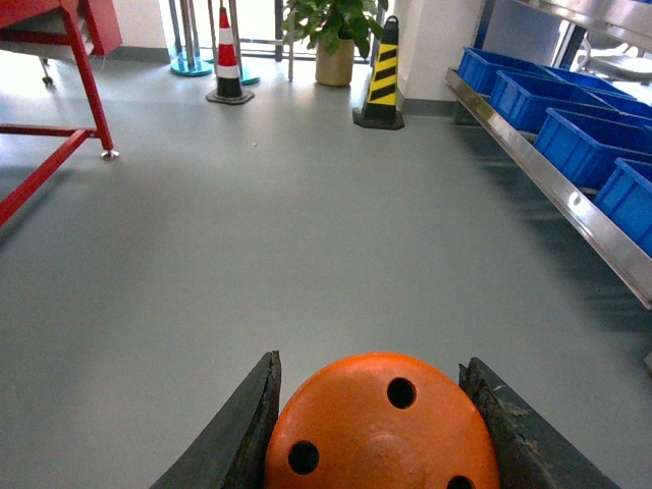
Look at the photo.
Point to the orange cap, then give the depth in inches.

x=382, y=428, 3.0 inches

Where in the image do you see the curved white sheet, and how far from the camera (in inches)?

Not in view.

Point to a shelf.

x=571, y=199

